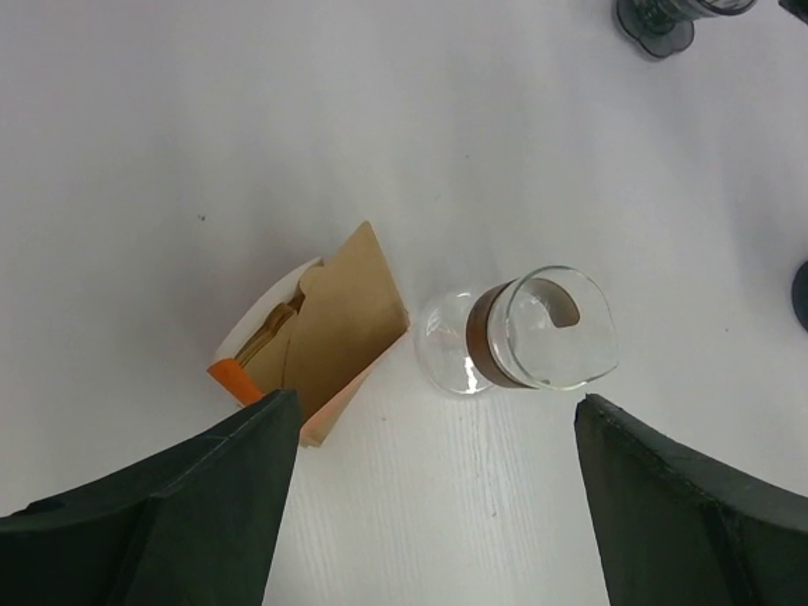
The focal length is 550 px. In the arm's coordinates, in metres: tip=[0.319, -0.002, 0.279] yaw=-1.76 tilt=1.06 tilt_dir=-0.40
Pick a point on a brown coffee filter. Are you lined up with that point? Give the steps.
Brown coffee filter: pixel (346, 317)
Spot straight below the gripper: (316, 416)
Gap right in the image ≈ 0.010 m
Gap up in the image ≈ 0.063 m
Image right, in the arm's axes = (cos(yaw), sin(yaw)) = (cos(-1.76), sin(-1.76)) = (-0.188, -0.982)
Image up, in the arm's axes = (-sin(yaw), cos(yaw)) = (0.982, -0.188)
Move = gap right * image right + gap up * image up = 0.010 * (-0.188, -0.982) + 0.063 * (0.982, -0.188) = (0.060, -0.022) m
Goal = tip + move = (0.319, -0.002) + (0.060, -0.022) = (0.379, -0.024) m
Length of the move = sqrt(0.060^2 + (-0.022)^2) = 0.064 m
Lined up (within 0.02 m)? 0.064 >= 0.02, so no
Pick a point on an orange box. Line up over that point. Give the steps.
Orange box: pixel (230, 377)
Spot straight below the gripper: (316, 416)
Gap right in the image ≈ -0.056 m
Gap up in the image ≈ 0.017 m
Image right, in the arm's axes = (cos(yaw), sin(yaw)) = (cos(-1.76), sin(-1.76)) = (-0.188, -0.982)
Image up, in the arm's axes = (-sin(yaw), cos(yaw)) = (0.982, -0.188)
Move = gap right * image right + gap up * image up = -0.056 * (-0.188, -0.982) + 0.017 * (0.982, -0.188) = (0.027, 0.052) m
Goal = tip + move = (0.319, -0.002) + (0.027, 0.052) = (0.346, 0.050) m
Length of the move = sqrt(0.027^2 + 0.052^2) = 0.059 m
Lined up before moving (within 0.02 m)? 0.059 >= 0.02, so no
